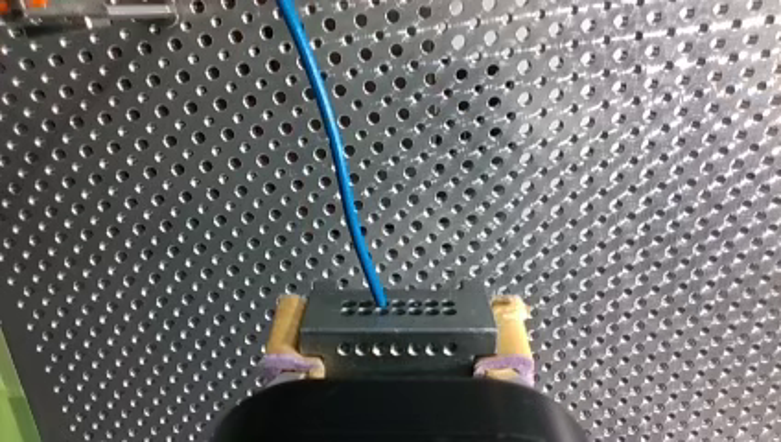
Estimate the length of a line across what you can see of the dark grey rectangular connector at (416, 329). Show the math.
Actual size: about 3.9 cm
Opposite edges: (299, 328), (494, 330)
Size in pixels = sqrt((494 - 299)^2 + (330 - 328)^2) = 195 px
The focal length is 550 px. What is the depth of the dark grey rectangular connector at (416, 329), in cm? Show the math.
Distance = focal length * actual size / size in pixels = 550 * 3.9 / 195 = 11.0 cm
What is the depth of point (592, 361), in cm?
43.9
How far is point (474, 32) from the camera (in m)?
0.35
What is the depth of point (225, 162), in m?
0.38
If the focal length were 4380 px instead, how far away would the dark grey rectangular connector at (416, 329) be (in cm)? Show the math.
Distance = focal length * actual size / size in pixels = 4380 * 3.9 / 195 = 87.6 cm
